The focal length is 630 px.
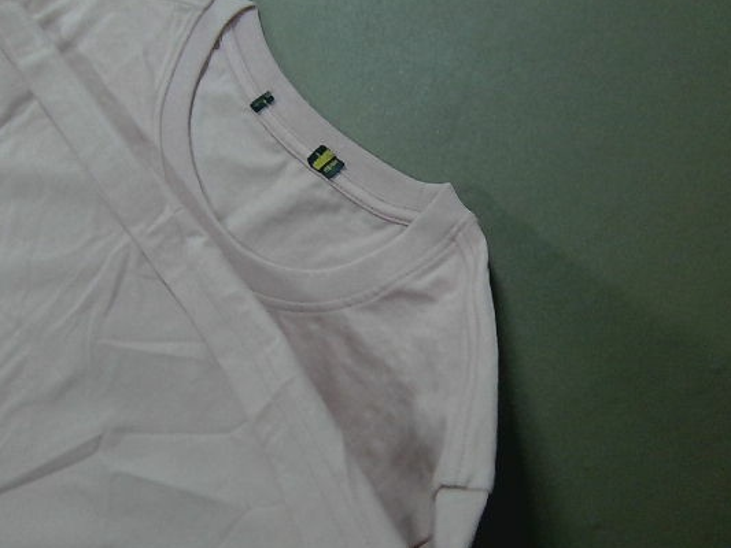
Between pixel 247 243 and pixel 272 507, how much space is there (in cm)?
12.2

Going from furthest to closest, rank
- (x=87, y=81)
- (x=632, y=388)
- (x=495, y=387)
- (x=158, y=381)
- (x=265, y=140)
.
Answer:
1. (x=87, y=81)
2. (x=265, y=140)
3. (x=158, y=381)
4. (x=632, y=388)
5. (x=495, y=387)

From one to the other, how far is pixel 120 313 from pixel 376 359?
128 mm

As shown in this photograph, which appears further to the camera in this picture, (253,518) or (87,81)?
(87,81)

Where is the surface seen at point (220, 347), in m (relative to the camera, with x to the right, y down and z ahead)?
(-0.064, 0.032, 0.285)

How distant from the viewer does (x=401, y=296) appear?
0.286 metres

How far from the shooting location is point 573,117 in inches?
11.46

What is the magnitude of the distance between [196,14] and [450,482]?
288 millimetres

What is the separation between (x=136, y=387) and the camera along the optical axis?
302 mm

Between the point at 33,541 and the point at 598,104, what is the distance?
0.327 metres

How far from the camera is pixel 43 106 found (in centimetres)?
35.2

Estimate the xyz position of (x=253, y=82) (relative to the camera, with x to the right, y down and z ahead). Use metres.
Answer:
(-0.059, -0.101, 0.333)

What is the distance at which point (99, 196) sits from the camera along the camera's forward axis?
32.9 cm

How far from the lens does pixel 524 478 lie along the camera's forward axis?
0.857 feet

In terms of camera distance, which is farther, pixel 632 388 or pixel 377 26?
pixel 377 26

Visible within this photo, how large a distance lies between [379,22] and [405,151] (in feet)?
0.244

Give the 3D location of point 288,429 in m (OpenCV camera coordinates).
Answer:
(-0.030, 0.062, 0.254)

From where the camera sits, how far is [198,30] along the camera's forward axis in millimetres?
348

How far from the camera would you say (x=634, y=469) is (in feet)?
0.830

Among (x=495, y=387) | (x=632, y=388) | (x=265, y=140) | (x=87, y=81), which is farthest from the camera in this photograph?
(x=87, y=81)

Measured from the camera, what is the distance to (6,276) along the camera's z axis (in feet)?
1.086

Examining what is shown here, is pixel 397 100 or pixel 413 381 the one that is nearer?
pixel 413 381

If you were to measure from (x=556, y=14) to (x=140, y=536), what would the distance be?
1.019ft
